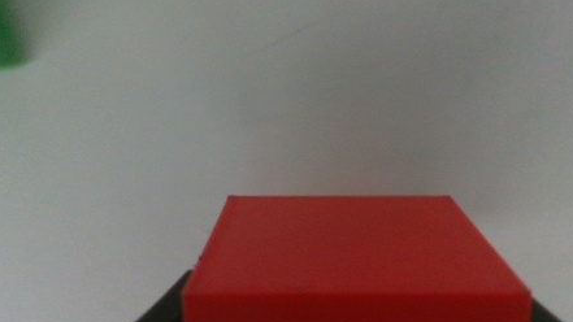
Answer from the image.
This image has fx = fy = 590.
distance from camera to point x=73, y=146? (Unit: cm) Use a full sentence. Point x=73, y=146 has a depth from the camera of 16.3 cm.
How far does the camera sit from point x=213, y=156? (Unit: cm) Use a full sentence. The distance between the lens and point x=213, y=156 is 16.6 cm.
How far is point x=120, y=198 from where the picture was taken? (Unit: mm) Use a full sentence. Measured from the camera, point x=120, y=198 is 167 mm away.
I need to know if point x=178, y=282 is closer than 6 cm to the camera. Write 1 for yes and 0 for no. 0
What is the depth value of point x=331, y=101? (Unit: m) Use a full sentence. Point x=331, y=101 appears at a camera distance of 0.164 m.
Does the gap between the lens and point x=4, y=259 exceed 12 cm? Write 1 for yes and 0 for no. 1
